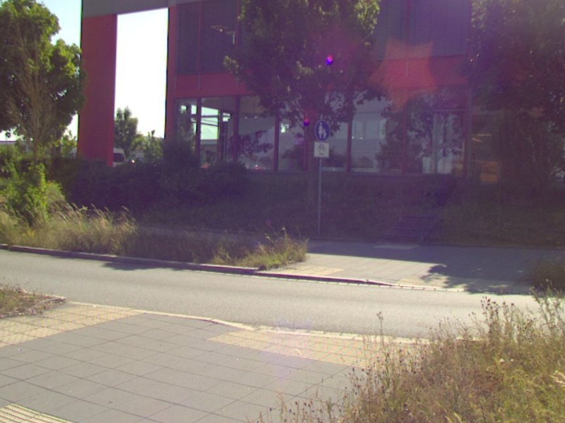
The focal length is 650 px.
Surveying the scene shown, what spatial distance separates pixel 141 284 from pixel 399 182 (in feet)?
47.7

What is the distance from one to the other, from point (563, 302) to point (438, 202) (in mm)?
12751

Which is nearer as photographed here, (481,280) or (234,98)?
(481,280)

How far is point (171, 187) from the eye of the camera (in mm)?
22010

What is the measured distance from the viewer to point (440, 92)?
2854cm

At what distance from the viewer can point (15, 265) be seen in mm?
11733

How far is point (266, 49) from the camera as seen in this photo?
19785 millimetres

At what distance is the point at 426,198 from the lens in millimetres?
21541

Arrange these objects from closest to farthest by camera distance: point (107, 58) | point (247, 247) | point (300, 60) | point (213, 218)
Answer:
point (247, 247)
point (213, 218)
point (300, 60)
point (107, 58)

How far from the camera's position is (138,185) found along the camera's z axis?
73.0 feet

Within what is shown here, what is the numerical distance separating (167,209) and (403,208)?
8162mm

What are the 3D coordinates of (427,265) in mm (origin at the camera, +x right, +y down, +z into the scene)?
(2895, 1032, 13034)

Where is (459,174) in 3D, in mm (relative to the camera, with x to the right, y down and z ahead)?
(6698, -1353, 24654)

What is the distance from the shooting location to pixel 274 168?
28696mm

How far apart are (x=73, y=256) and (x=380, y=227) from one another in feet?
27.3

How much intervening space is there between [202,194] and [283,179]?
4278 mm

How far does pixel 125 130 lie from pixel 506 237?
4435 cm

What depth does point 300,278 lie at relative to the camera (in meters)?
11.1

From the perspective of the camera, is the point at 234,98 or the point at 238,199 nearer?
the point at 238,199

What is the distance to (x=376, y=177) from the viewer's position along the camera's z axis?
26281 millimetres

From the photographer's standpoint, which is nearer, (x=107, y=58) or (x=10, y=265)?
(x=10, y=265)

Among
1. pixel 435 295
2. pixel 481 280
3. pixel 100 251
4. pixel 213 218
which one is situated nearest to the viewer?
pixel 435 295

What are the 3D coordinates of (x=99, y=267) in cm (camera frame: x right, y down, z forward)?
(-344, 102, 1225)
